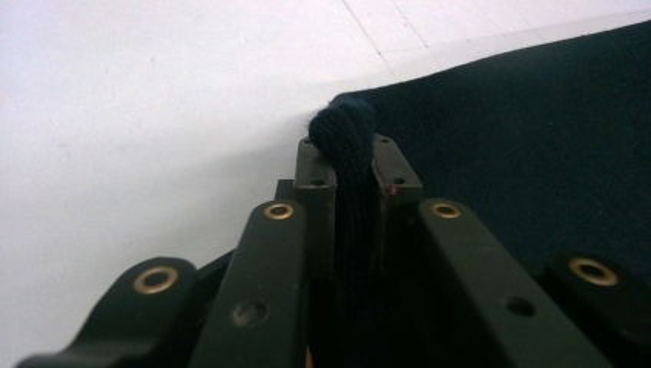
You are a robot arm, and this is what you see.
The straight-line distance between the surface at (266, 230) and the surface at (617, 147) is 166 millimetres.
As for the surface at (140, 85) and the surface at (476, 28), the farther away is the surface at (476, 28).
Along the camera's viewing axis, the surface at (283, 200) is 81 millimetres out.
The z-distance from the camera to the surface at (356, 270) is 88 millimetres.
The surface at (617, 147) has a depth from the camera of 148 millimetres.
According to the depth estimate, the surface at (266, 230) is 70 millimetres from the camera.
